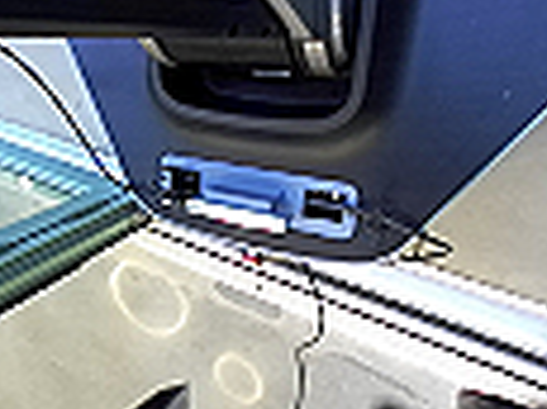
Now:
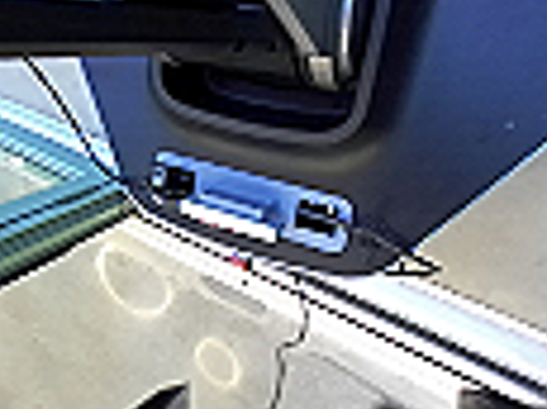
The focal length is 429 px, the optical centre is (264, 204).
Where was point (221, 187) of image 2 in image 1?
[226, 184]
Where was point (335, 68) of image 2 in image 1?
[330, 54]
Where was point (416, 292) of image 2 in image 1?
[432, 282]
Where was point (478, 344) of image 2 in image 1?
[497, 330]
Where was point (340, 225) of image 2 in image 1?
[345, 210]
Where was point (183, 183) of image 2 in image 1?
[188, 183]
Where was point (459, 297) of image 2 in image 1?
[473, 282]
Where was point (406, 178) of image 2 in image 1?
[409, 157]
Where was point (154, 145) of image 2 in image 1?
[158, 149]
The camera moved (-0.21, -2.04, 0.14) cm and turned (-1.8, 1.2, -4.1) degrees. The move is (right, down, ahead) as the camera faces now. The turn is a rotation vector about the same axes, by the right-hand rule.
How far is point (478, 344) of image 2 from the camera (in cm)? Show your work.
Match in image 1: (497, 330)
Lens distortion: small
Without the rotation = (497, 330) rotated by (1.8, -1.2, 4.1) degrees = (475, 330)
Disparity in y = 330 - 344 = -14 px
Pixels from centre = 330 - 204 = 126 px
Depth = (focal length * move down - pixels from centre * move ahead) / disparity = (429 * (-2.04) - 126 * 0.14) / (-14) = (-875.16 - 17.64) / (-14) = -892.8 / (-14) = 63.8 cm
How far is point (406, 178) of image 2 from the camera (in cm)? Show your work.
Match in image 1: (409, 157)
Lens distortion: small
Without the rotation = (409, 157) rotated by (1.8, -1.2, 4.1) degrees = (403, 154)
Disparity in y = 154 - 178 = -24 px
Pixels from centre = 154 - 204 = -50 px
Depth = (focal length * move down - pixels from centre * move ahead) / disparity = (429 * (-2.04) - (-50) * 0.14) / (-24) = (-875.16 - (-7)) / (-24) = -868.16 / (-24) = 36.2 cm
